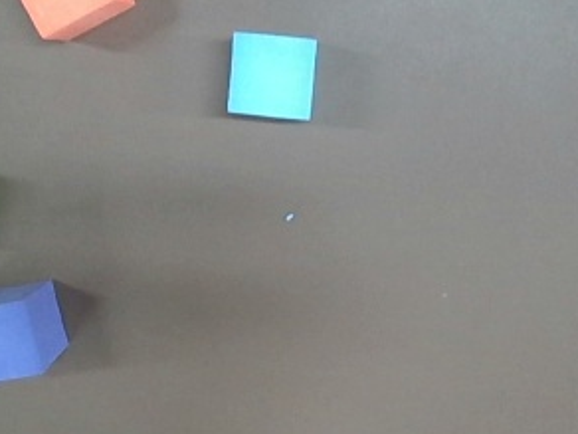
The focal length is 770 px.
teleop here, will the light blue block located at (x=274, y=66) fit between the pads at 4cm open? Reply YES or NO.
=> NO
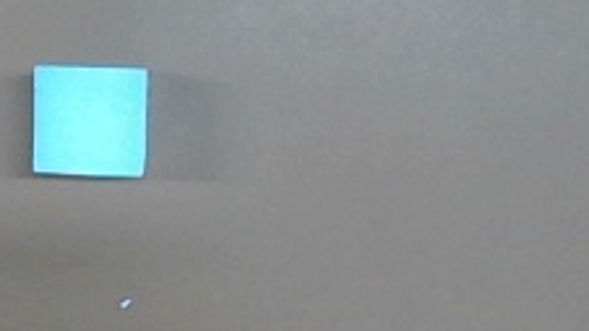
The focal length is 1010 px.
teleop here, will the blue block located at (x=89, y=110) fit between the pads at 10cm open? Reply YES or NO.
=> YES
